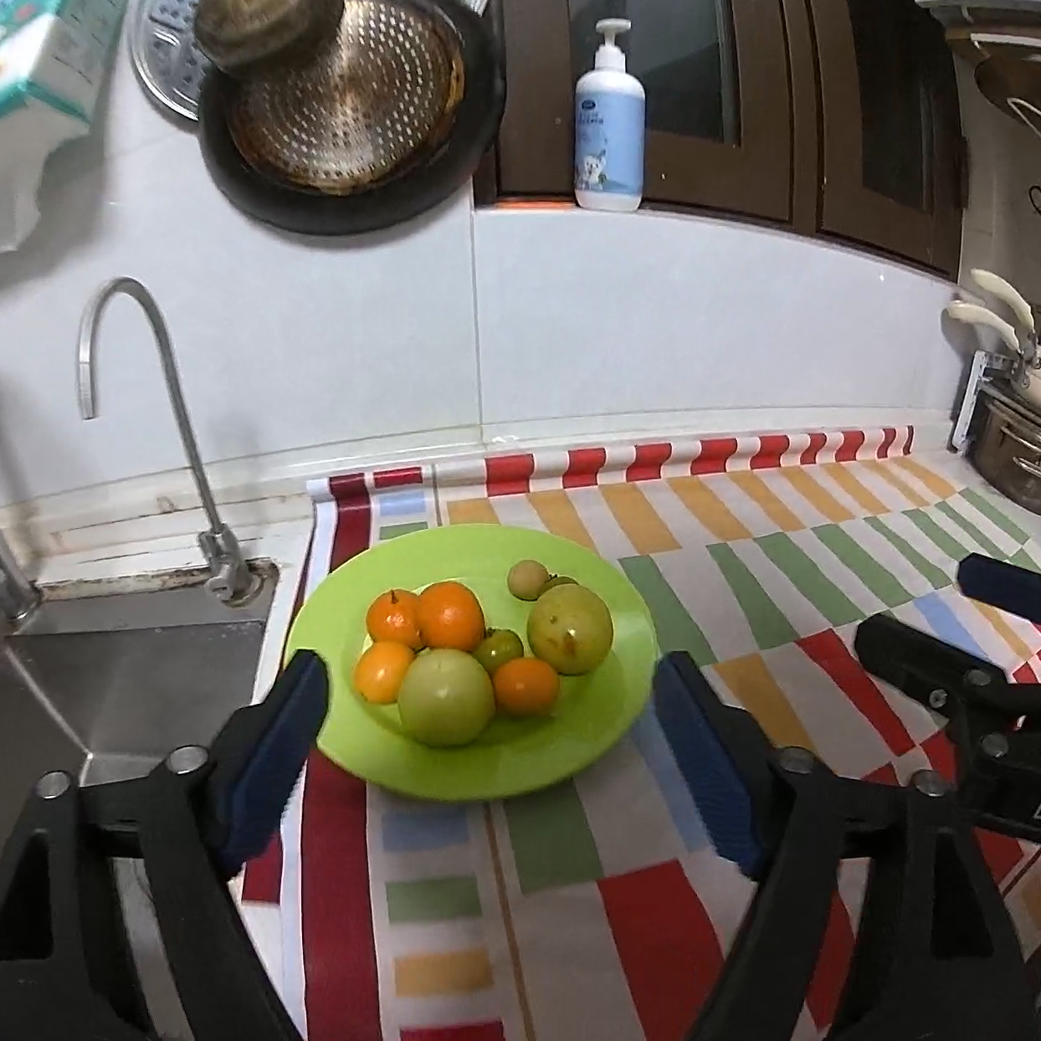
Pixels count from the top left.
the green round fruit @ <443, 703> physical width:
4.7 cm
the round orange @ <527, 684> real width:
3.4 cm
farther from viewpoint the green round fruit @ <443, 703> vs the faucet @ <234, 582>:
the faucet
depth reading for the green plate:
23.5 cm
